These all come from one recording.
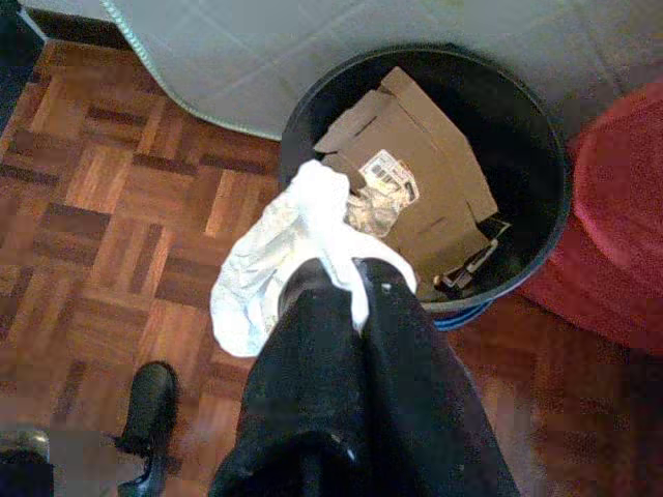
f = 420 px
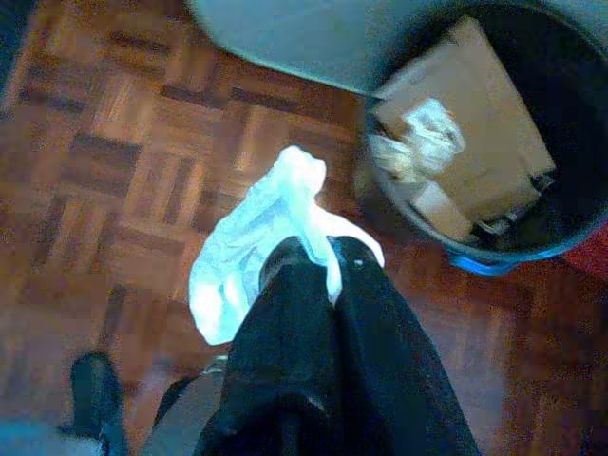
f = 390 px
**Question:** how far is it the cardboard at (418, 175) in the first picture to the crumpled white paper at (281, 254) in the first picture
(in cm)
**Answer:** 43.4 cm

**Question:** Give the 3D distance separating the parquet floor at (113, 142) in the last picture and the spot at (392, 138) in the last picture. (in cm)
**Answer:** 48.9 cm

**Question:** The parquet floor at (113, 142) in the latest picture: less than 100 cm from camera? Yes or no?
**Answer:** yes

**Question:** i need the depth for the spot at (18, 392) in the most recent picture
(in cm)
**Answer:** 63.4 cm

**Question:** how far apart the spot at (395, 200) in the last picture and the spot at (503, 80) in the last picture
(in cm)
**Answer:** 22.6 cm

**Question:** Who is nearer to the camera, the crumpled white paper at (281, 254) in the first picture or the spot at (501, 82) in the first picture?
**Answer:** the crumpled white paper at (281, 254) in the first picture

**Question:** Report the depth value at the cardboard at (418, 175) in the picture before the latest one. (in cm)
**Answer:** 51.7 cm

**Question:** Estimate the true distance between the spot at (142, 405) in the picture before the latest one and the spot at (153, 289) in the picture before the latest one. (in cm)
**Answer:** 18.2 cm

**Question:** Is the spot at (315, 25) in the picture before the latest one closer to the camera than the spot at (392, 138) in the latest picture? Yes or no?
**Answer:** yes

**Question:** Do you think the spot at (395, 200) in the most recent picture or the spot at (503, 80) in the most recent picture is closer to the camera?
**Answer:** the spot at (395, 200) in the most recent picture

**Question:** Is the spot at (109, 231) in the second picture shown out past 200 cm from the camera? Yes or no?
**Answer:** no

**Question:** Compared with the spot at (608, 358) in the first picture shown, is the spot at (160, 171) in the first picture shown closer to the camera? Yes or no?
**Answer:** no

